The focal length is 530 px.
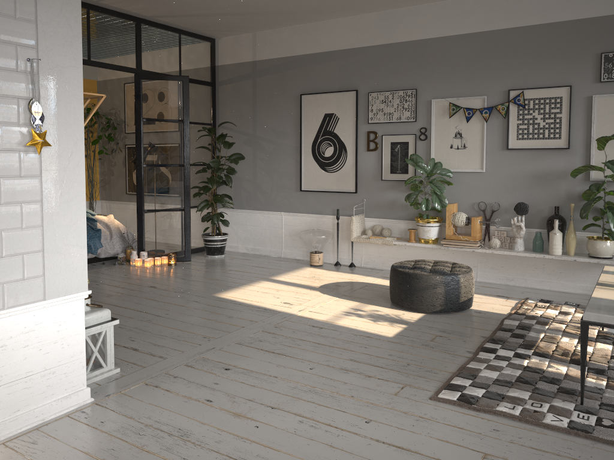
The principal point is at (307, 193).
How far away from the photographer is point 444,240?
219 inches

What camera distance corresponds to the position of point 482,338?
381 cm

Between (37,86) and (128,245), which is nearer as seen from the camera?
(37,86)

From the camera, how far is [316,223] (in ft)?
22.1

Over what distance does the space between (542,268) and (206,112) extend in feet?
15.5

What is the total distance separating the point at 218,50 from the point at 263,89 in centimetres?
100

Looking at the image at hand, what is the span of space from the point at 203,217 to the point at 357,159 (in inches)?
86.2

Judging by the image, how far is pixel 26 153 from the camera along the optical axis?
2459 millimetres

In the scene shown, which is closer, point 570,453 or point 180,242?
point 570,453

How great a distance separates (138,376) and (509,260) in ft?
12.8

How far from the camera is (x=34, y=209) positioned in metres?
2.50

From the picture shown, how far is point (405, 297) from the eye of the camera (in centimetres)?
448

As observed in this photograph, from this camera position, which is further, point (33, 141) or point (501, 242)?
point (501, 242)

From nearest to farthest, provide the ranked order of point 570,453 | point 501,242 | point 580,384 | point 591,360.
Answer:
point 570,453 → point 580,384 → point 591,360 → point 501,242

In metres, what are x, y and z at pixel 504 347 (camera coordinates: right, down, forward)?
(1.33, 1.03, 3.56)

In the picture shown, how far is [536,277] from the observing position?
535cm

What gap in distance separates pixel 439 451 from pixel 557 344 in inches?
68.0

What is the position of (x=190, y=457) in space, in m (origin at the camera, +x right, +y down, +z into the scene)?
(-0.50, 1.13, 2.28)

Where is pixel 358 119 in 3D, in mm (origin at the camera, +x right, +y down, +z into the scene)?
(620, -890, 6346)

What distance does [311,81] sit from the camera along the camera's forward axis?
21.9ft

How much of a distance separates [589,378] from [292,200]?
14.4 ft

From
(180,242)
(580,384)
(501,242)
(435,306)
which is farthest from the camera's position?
(180,242)

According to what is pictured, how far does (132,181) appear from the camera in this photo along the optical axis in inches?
338
